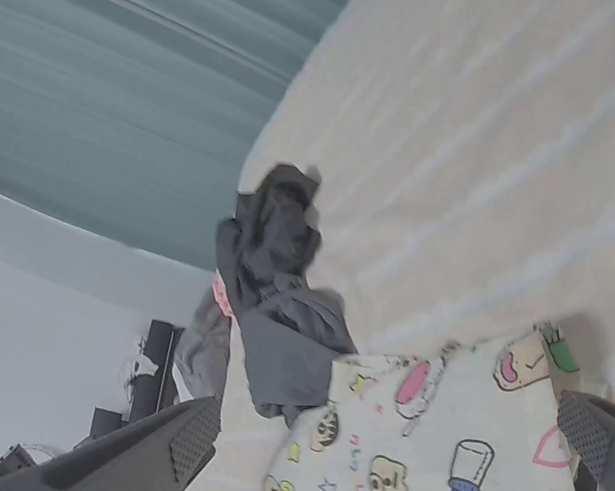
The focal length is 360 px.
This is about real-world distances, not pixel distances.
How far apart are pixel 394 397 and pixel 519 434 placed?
87 millimetres

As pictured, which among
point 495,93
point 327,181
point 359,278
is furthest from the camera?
point 327,181

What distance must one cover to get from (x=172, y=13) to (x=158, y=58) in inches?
8.52

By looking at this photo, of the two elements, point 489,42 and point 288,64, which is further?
point 288,64

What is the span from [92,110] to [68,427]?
72.35 inches

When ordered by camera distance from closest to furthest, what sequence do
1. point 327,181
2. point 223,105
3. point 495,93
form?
1. point 495,93
2. point 327,181
3. point 223,105

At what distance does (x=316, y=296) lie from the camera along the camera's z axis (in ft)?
1.40

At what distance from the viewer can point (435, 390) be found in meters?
0.19

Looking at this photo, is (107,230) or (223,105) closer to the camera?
(223,105)

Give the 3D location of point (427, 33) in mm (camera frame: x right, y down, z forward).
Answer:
(158, -295, 436)

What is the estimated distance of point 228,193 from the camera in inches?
82.14

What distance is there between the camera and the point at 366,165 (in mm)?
474

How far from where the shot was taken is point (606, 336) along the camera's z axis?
142mm

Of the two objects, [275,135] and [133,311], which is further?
[133,311]

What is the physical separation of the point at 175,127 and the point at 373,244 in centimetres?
164.9

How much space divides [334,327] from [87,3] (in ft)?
5.60

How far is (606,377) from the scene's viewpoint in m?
0.14

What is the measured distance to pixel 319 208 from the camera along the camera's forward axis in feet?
1.92

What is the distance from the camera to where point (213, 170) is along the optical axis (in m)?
1.95

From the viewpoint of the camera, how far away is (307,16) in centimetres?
131.7

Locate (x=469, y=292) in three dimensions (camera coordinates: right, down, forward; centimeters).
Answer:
(11.5, 3.6, 24.3)

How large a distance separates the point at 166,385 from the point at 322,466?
2280 mm

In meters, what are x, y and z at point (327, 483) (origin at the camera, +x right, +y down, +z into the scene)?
(0.009, 0.186, 0.258)
